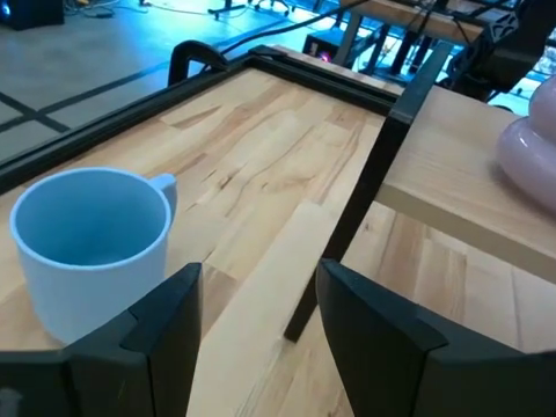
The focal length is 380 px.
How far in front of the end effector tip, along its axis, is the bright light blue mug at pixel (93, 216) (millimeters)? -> 147 millimeters
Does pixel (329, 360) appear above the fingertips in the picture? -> no
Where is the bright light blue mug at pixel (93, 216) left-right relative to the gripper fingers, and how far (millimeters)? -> left by 101 millimeters
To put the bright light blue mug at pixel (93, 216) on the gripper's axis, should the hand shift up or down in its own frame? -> down
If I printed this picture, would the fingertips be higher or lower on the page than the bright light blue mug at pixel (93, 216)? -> lower
